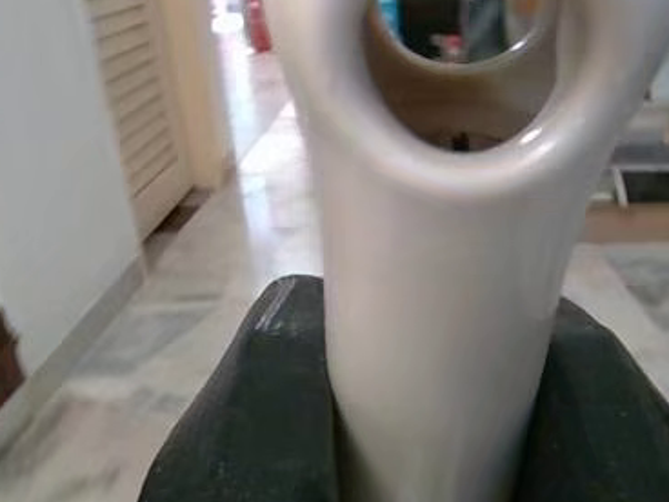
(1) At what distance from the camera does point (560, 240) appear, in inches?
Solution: 2.4in.
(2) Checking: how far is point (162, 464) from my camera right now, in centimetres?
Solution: 6.6cm.
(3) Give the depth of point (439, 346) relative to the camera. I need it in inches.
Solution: 2.4in.
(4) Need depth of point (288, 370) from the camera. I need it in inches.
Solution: 2.7in.
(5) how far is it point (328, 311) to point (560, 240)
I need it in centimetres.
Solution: 2.1cm.
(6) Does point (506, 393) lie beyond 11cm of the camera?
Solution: No.
